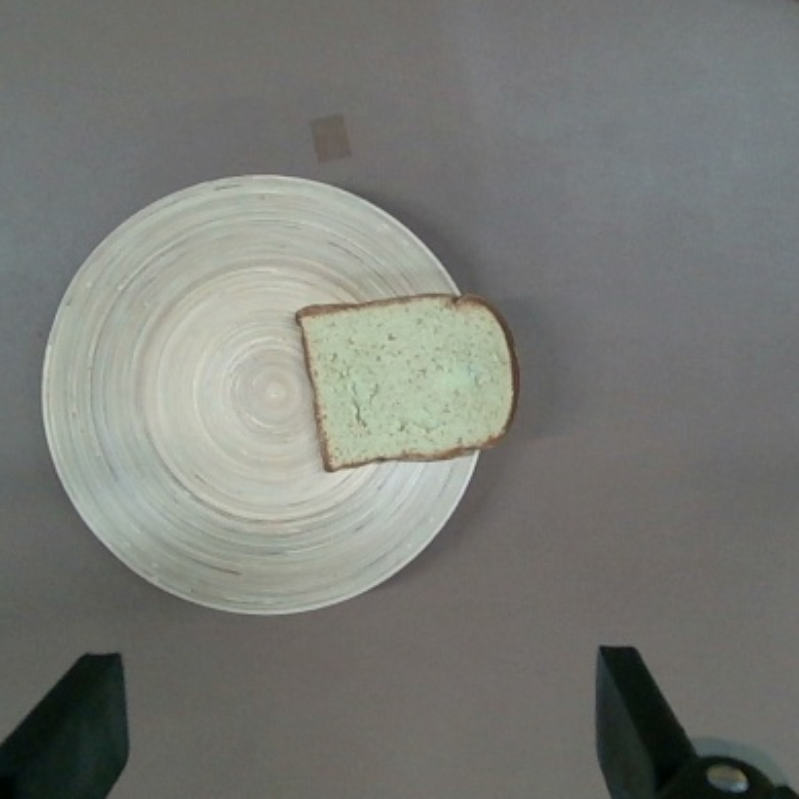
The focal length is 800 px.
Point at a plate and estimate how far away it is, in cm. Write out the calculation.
Pixel: (163, 397)
Endpoints: (225, 180), (283, 613)
Size in the image = sqrt((283 - 225)^2 + (613 - 180)^2) = 437 px
Actual size: about 30.5 cm
Distance = focal length * actual size / size in the image = 800 * 30.5 / 437 = 55.8 cm
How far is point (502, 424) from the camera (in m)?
0.52
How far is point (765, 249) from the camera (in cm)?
56.5
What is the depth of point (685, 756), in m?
0.11
